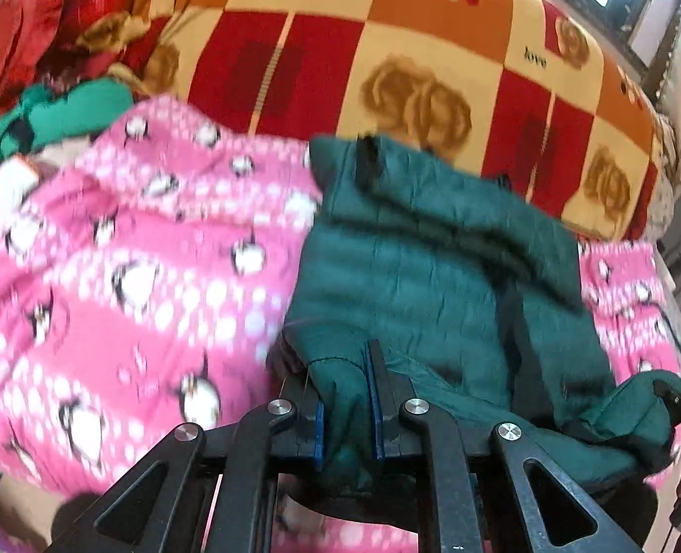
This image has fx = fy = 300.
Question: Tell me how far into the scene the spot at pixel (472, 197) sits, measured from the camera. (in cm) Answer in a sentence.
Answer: The camera is separated from the spot at pixel (472, 197) by 34.4 centimeters.

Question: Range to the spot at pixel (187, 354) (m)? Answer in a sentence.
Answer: The distance between the lens and the spot at pixel (187, 354) is 0.212 meters.

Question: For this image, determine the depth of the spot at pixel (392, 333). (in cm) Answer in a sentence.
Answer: The camera sees the spot at pixel (392, 333) at a depth of 24.5 centimeters.

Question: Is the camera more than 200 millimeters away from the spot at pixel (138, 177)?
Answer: Yes

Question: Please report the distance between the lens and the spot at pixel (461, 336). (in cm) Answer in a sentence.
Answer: The depth of the spot at pixel (461, 336) is 26.0 centimeters.

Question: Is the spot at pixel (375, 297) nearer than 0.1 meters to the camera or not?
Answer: No

